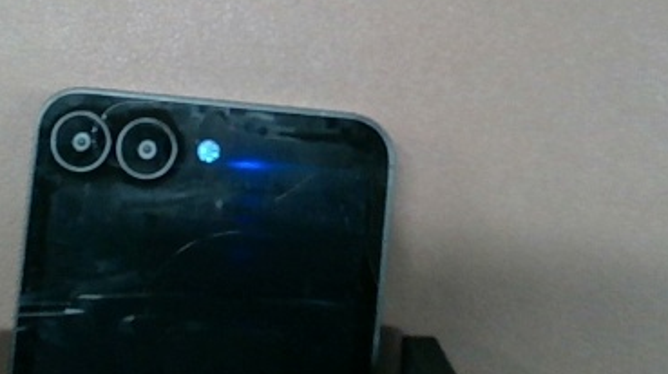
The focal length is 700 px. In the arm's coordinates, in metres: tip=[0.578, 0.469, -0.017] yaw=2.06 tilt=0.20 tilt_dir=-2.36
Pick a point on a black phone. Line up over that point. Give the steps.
Black phone: at (192, 304)
Where the gripper would land: (201, 353)
Error right in the picture ≈ 0.002 m
Error up in the picture ≈ 0.016 m
Picture right, in the arm's axes = (cos(yaw), sin(yaw)) = (cos(2.06), sin(2.06)) = (-0.470, 0.883)
Picture up, in the arm's axes = (-sin(yaw), cos(yaw)) = (-0.883, -0.470)
Move = error right × picture right + error up × picture up = 0.002 × (-0.470, 0.883) + 0.016 × (-0.883, -0.470) = (-0.015, -0.006) m
New position = tip + move = (0.578, 0.469) + (-0.015, -0.006) = (0.563, 0.463) m
Length of the move = √((-0.015)² + (-0.006)²) = 0.016 m
Lined up before the move (within 0.02 m)? 0.016 < 0.02, so yes
